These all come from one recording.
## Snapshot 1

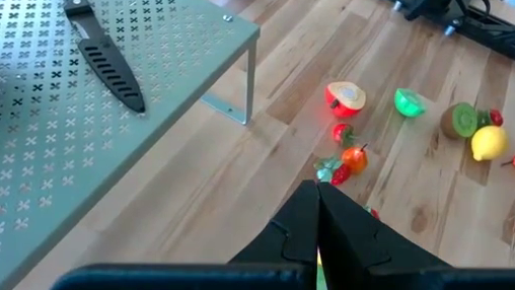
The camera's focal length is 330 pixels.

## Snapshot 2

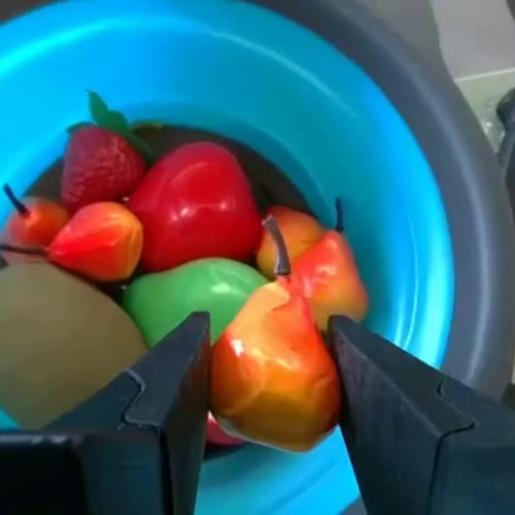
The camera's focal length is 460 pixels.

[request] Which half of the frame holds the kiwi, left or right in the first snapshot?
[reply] Right
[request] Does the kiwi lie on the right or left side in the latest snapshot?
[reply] Left
